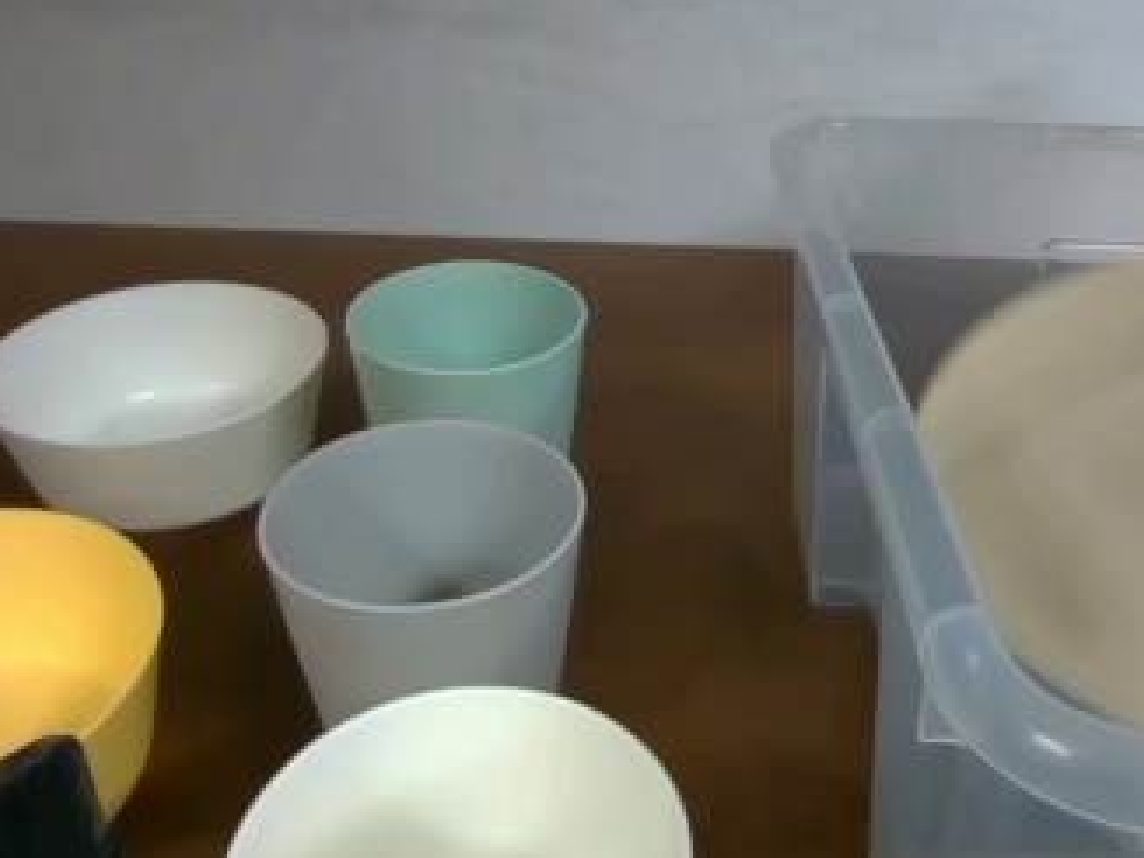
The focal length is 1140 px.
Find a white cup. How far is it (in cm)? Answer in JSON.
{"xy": [421, 516], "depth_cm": 31.2}
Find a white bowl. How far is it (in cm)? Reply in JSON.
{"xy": [148, 386], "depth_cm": 45.1}
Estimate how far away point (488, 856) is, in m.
0.23
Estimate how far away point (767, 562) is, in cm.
39.6
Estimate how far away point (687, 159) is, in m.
0.61
